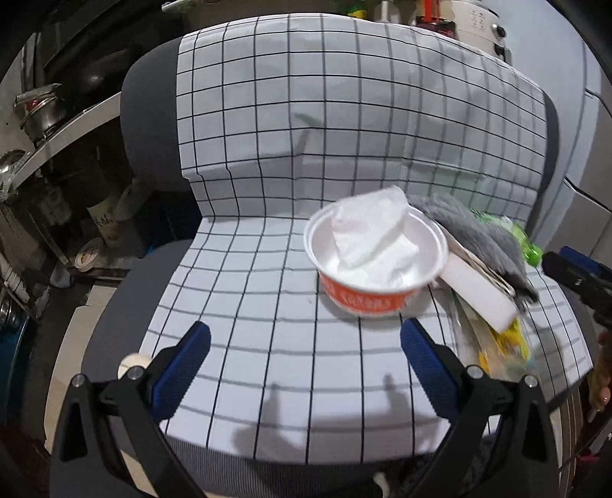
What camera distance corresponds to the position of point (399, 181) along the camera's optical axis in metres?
0.34

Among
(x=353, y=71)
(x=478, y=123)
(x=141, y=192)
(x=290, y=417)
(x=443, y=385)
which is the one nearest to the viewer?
(x=443, y=385)

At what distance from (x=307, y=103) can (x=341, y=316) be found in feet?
0.89

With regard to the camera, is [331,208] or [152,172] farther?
[152,172]

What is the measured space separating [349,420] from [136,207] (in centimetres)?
91.3

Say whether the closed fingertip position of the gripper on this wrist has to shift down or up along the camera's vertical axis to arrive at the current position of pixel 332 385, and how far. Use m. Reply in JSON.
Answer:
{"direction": "down", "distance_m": 0.084}

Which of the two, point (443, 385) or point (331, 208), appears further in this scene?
point (331, 208)

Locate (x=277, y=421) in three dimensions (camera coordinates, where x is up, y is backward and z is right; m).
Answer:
(-0.147, -0.176, -0.025)

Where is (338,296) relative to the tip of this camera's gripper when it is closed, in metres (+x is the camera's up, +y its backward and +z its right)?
(-0.002, -0.096, 0.032)

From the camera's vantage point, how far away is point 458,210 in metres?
0.22

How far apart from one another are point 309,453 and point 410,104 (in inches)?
16.82

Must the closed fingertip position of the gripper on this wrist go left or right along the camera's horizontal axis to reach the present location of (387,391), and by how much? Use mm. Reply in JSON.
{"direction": "right", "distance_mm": 77}

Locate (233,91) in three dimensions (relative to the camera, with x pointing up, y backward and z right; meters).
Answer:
(0.229, -0.253, -0.098)

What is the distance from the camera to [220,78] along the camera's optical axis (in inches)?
9.55

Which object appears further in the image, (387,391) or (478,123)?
(478,123)

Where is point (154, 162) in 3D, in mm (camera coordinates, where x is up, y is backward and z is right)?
(152, -296, -238)

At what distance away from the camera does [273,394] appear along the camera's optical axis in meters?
0.20

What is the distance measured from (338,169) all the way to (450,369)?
1.007ft

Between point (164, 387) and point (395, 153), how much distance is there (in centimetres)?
36.9

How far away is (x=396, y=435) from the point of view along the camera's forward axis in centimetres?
15.4

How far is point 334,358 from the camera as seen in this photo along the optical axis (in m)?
0.22

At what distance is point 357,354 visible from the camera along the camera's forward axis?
0.22 metres

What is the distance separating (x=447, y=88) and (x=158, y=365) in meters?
0.44

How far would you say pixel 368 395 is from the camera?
0.608ft

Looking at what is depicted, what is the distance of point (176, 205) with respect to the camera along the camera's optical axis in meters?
0.37

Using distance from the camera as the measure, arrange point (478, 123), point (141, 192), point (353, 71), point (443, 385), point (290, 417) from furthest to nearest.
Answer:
1. point (141, 192)
2. point (478, 123)
3. point (353, 71)
4. point (290, 417)
5. point (443, 385)

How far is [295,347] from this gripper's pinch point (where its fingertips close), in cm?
11.7
